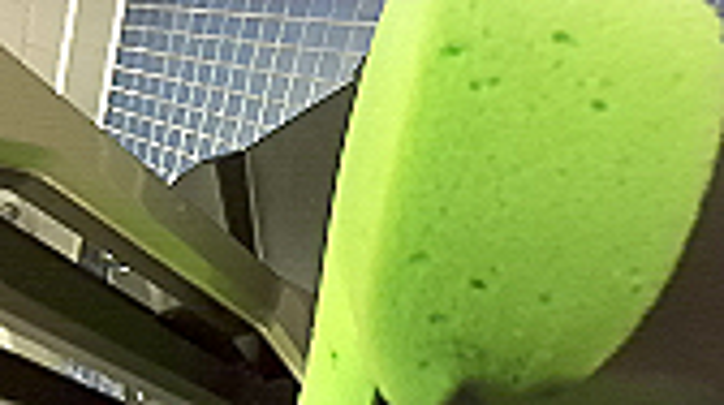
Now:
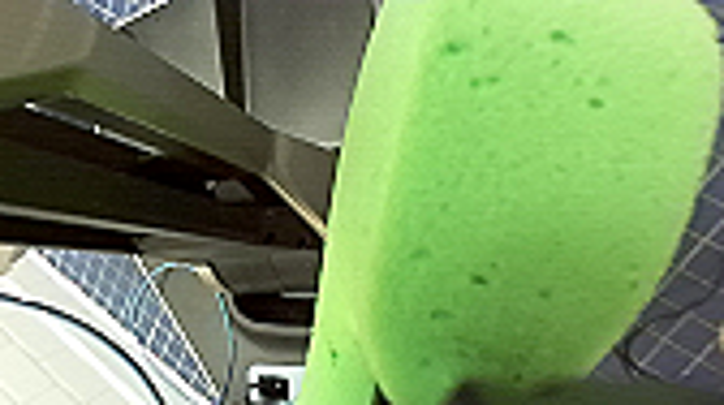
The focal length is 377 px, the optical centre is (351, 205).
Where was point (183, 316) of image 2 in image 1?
out of view
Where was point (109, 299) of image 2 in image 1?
out of view
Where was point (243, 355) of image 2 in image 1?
out of view
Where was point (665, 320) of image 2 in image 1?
out of view
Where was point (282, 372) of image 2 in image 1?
out of view
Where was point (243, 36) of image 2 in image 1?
[250, 200]
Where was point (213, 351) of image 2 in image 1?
out of view
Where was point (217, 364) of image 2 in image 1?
out of view
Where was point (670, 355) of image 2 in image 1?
out of view
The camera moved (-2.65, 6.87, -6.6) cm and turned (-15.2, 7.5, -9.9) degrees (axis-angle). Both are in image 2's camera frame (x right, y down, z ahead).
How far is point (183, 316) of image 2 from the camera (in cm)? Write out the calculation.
Match in image 1: out of view, so can't triangulate
Depth by eye: about 47.3 cm
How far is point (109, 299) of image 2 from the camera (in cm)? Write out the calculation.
Match in image 1: out of view, so can't triangulate
Depth by eye: about 101.1 cm
